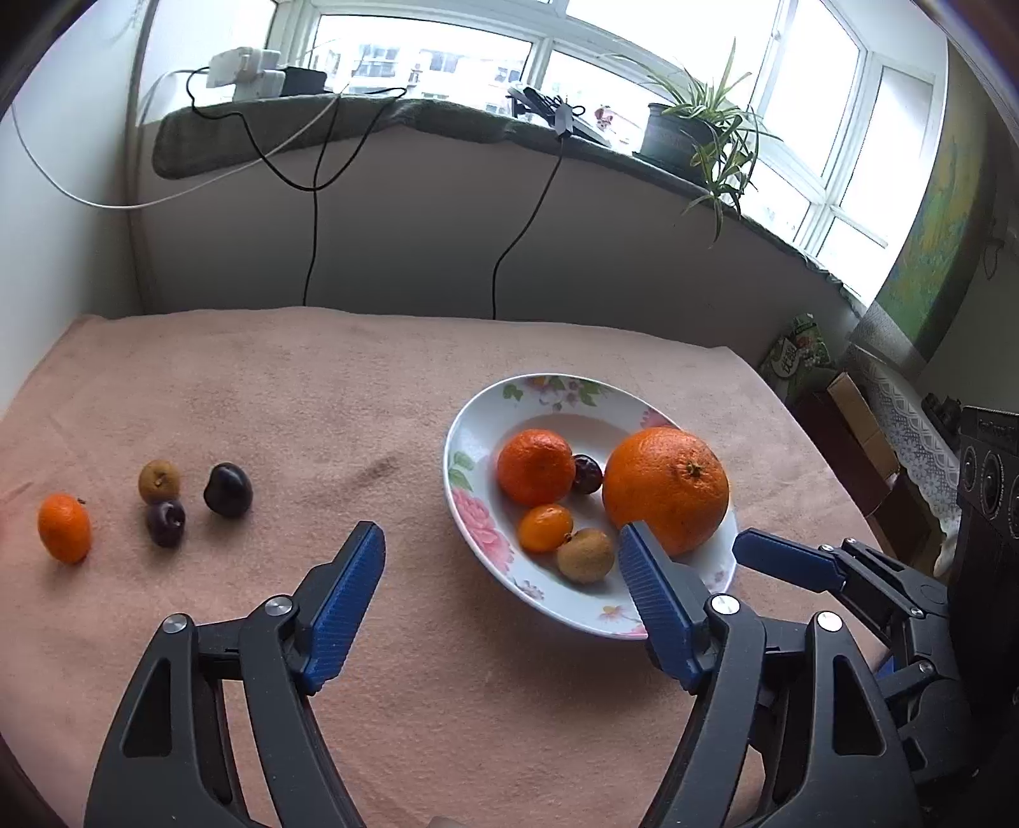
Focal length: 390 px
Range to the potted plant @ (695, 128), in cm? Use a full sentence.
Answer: The potted plant @ (695, 128) is at a depth of 38.1 centimetres.
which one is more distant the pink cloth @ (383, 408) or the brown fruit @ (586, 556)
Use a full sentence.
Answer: Comparing the brown fruit @ (586, 556) and the pink cloth @ (383, 408), the more distant object is the pink cloth.
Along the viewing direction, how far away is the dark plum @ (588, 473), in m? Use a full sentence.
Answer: The depth of the dark plum @ (588, 473) is 0.217 metres.
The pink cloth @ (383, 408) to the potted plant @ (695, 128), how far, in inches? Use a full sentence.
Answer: The vector from the pink cloth @ (383, 408) to the potted plant @ (695, 128) has a length of 21.6 inches.
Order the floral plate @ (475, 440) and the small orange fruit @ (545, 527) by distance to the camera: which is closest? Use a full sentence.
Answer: Comparing the floral plate @ (475, 440) with the small orange fruit @ (545, 527), the nearer to the camera is the small orange fruit.
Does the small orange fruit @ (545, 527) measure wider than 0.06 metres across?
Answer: no
